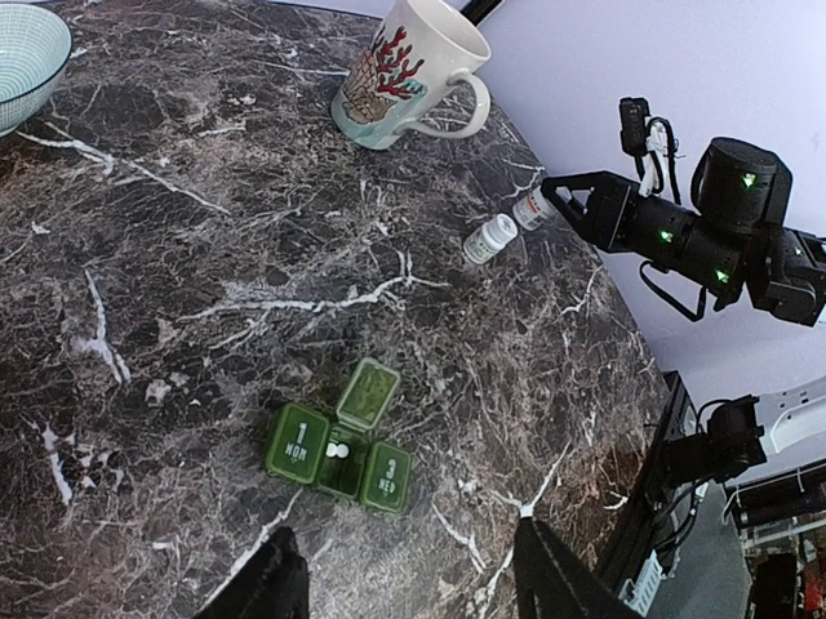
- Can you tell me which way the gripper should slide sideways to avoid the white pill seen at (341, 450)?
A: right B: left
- A
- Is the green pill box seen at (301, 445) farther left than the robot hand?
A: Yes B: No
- A
